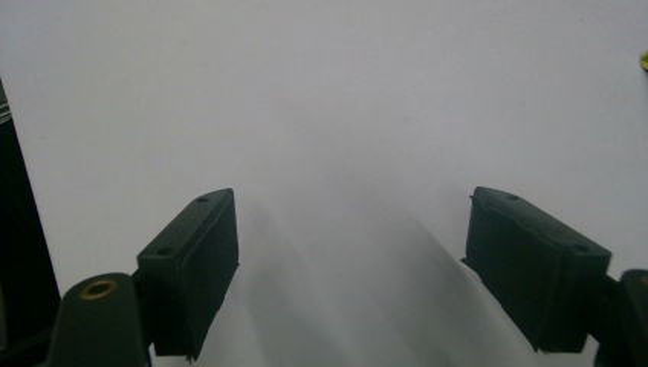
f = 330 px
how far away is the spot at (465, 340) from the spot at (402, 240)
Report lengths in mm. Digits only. 35
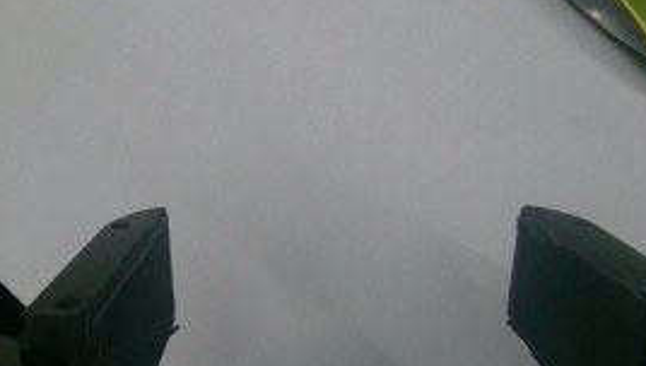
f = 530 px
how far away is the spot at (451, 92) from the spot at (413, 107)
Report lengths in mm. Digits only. 15
